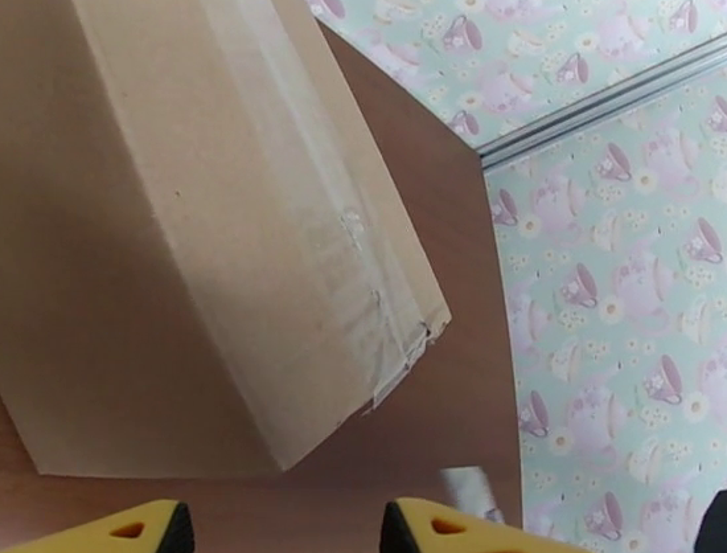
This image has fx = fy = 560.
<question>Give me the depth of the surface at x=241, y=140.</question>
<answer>159 millimetres.</answer>
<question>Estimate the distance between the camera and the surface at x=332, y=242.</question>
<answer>178 millimetres.</answer>
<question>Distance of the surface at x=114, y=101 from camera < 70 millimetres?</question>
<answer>Nope.</answer>
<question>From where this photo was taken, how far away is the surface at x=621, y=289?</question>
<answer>716 millimetres.</answer>
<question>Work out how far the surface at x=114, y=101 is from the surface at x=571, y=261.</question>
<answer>746 millimetres.</answer>
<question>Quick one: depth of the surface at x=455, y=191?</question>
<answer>710 millimetres.</answer>
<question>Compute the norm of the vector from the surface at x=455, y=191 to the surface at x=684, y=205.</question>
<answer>341 millimetres.</answer>
